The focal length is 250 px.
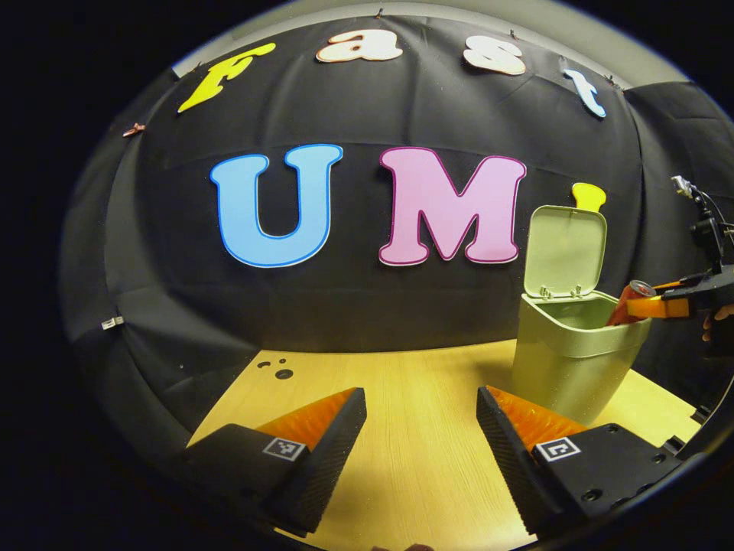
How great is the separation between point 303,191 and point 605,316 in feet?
2.249

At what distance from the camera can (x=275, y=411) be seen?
0.466 m

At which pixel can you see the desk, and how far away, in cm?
(416,383), 54.5 cm

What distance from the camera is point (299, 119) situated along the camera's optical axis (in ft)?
1.437

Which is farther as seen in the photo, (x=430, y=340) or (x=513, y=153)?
(x=430, y=340)

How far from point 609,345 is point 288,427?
0.386 m

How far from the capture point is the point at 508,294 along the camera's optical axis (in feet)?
1.875

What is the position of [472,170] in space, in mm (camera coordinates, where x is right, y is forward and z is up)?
(217, 450, 264)

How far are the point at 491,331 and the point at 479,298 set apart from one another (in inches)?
5.45

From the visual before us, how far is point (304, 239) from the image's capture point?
0.531 metres

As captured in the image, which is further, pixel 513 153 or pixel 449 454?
pixel 513 153

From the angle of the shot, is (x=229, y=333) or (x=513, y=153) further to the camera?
(x=229, y=333)

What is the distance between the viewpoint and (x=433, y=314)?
0.608m

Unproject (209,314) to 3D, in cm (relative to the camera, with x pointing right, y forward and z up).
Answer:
(-48.5, 62.5, -12.2)

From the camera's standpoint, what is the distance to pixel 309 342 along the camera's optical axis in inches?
26.58

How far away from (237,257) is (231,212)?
0.412 ft

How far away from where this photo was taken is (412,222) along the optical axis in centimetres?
50.8

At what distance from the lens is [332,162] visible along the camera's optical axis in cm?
47.0
